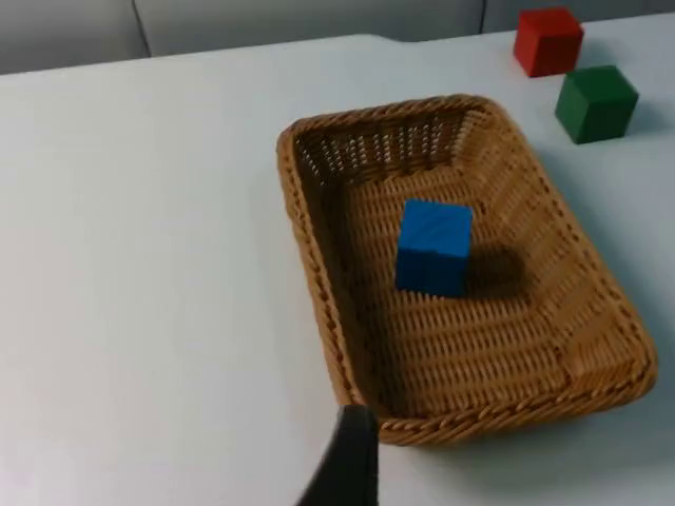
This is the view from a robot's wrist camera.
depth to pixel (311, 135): 54.4 cm
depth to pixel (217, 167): 60.9 cm
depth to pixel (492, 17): 79.8 cm
